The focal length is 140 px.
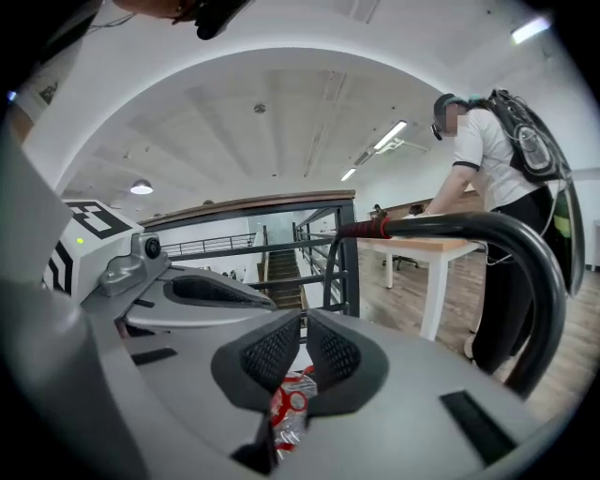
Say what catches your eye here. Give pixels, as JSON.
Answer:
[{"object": "wooden table", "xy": [441, 248]}]

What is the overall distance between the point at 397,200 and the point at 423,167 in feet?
4.732

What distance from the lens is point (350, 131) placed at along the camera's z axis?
124.60 inches

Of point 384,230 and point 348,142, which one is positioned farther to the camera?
point 348,142

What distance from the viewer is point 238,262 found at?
5763 mm

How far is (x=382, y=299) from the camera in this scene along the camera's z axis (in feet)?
4.755

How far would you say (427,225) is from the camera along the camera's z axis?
0.483 ft

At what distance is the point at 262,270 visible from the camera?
5348 millimetres

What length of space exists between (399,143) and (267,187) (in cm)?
530.1

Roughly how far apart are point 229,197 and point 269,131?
3722 mm

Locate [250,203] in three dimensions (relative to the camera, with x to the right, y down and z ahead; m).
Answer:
(-0.244, -0.169, 0.629)

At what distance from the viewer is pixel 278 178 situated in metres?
6.163

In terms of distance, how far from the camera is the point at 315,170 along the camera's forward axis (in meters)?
5.598

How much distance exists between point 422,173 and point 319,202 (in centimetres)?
451.6

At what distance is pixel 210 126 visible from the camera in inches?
103.42

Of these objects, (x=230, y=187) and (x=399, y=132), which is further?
(x=230, y=187)

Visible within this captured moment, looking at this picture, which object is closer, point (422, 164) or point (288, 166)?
point (422, 164)

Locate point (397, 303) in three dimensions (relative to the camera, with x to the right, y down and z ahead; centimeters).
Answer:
(103.9, 69.2, 129.1)
